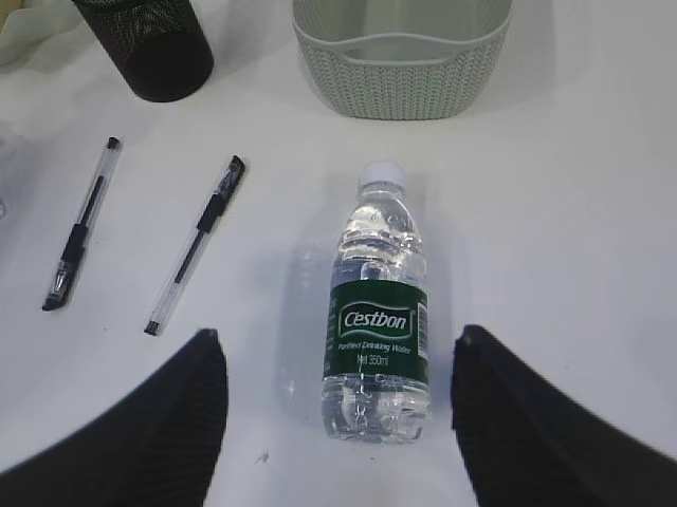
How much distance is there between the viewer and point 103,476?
0.216 feet

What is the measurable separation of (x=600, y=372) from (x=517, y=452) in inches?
10.64

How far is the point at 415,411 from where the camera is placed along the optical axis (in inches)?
10.93

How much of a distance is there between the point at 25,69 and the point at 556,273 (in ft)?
1.646

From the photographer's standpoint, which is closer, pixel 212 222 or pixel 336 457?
pixel 336 457

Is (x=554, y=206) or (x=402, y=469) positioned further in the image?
(x=554, y=206)

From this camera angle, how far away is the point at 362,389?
0.275 meters

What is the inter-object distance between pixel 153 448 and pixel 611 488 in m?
0.062

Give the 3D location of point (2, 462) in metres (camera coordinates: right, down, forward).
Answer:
(-0.216, 0.146, 0.333)

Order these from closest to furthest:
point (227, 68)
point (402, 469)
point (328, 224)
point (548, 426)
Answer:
point (548, 426) → point (402, 469) → point (328, 224) → point (227, 68)

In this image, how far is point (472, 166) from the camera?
15.40 inches

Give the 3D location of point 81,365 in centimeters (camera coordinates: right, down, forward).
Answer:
(-17.6, 9.0, 35.6)

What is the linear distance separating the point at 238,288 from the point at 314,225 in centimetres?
7.2

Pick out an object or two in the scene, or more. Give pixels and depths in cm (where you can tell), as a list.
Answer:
- water bottle [378, 306]
- pen holder [149, 43]: 40.6 cm
- pens [79, 226]: 39.8 cm
- basket [402, 63]: 34.3 cm

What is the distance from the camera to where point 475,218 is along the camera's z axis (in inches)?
14.62

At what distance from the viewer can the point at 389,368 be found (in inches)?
10.88

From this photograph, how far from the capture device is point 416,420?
0.279m

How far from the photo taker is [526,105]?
0.410 metres
